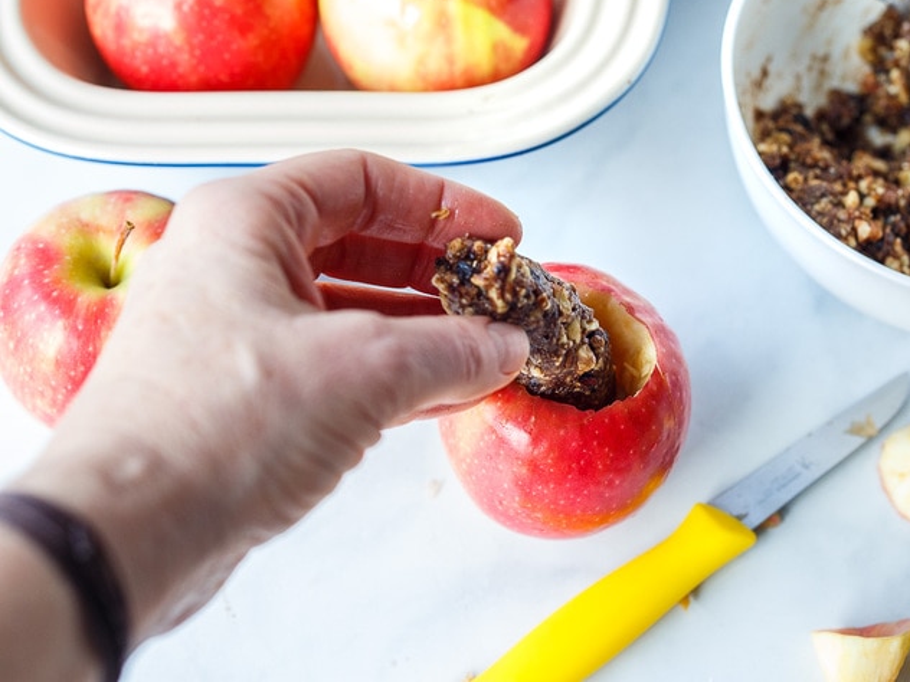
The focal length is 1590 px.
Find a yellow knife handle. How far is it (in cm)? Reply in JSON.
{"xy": [624, 602], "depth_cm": 48.9}
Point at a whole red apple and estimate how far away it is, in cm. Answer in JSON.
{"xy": [575, 442], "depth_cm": 44.8}
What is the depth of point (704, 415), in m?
0.527
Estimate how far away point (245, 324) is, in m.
0.350
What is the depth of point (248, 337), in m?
0.348
